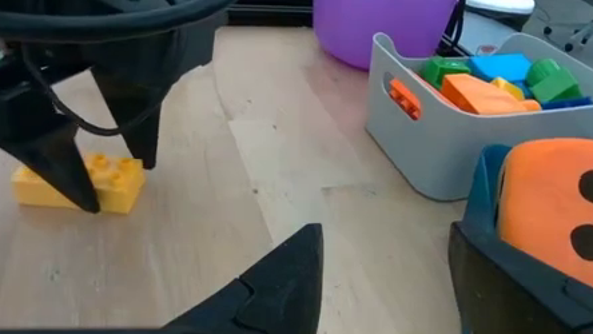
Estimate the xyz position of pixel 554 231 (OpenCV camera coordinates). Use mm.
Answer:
(122, 31, 192)

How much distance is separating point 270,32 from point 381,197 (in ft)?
1.011

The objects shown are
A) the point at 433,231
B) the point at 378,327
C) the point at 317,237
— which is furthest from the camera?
the point at 433,231

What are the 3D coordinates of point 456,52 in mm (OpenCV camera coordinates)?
(197, -140, 513)

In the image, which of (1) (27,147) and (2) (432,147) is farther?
(2) (432,147)

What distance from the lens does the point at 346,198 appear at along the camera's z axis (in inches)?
12.35

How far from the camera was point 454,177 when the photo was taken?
11.86 inches

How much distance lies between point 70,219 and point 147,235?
0.048 meters

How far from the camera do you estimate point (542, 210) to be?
0.645ft

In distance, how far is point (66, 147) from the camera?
23.3cm

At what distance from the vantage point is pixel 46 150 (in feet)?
0.728

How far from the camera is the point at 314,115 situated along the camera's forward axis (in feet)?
1.312

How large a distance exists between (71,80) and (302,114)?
7.98 inches

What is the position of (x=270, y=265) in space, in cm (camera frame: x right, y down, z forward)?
(-0.5, 1.8, 8.1)

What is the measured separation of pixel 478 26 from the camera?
1834 mm

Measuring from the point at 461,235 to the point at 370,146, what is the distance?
281 millimetres

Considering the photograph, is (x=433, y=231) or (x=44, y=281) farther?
(x=433, y=231)

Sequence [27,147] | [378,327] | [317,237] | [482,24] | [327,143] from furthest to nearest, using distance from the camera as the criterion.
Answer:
[482,24]
[327,143]
[378,327]
[27,147]
[317,237]

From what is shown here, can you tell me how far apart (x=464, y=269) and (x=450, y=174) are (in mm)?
222

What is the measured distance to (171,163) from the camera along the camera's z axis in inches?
12.73

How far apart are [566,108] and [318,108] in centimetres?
21.0

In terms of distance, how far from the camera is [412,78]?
0.302m
